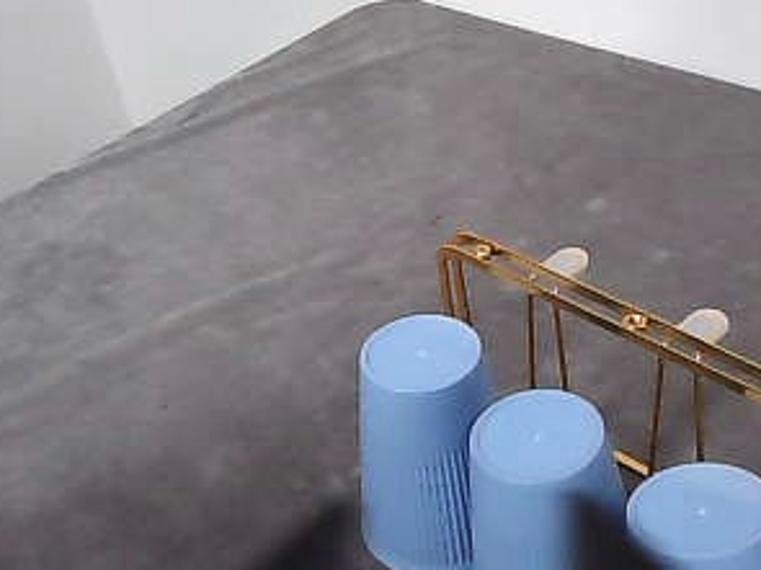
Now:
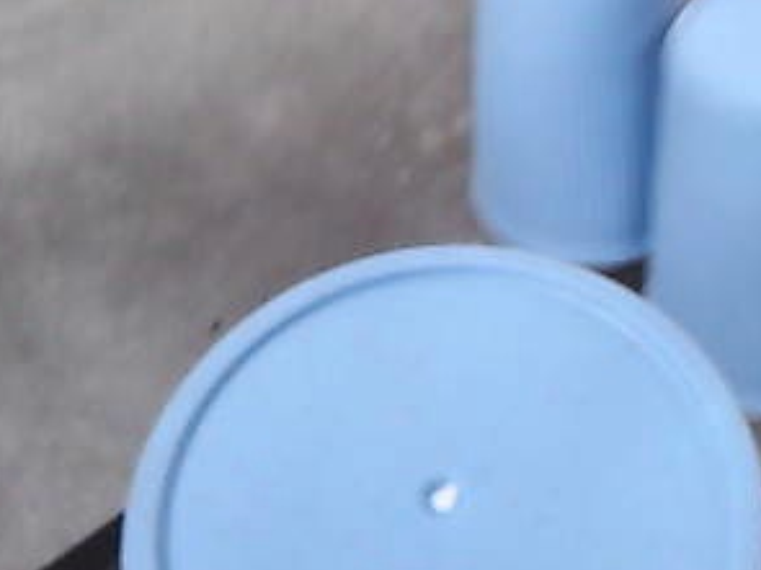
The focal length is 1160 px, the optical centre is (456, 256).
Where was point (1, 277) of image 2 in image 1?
out of view
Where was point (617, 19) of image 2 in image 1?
[444, 421]
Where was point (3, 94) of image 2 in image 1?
[9, 456]
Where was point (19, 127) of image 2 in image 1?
[22, 483]
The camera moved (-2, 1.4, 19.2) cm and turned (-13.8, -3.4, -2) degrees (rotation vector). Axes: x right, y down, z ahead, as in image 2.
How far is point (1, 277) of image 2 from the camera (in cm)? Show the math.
Same point in image 1: out of view, so can't triangulate
Estimated depth ≈ 47.9 cm
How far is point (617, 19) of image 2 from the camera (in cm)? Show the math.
Same point in image 1: (444, 421)
Lens distortion: small
Without the rotation = (444, 421) rotated by (13.8, 3.4, 2) degrees = (512, 141)
Parallax in y = 141 − 19 = 122 px
Pixels from centre = 141 − 256 = -115 px
Depth = (focal length × move down − pixels from centre × move ahead) ÷ parallax = (1160 × 1.4 − (-115) × 19.2) ÷ 122 = (1624 − (-2208)) ÷ 122 = 3832 ÷ 122 = 31.4 cm
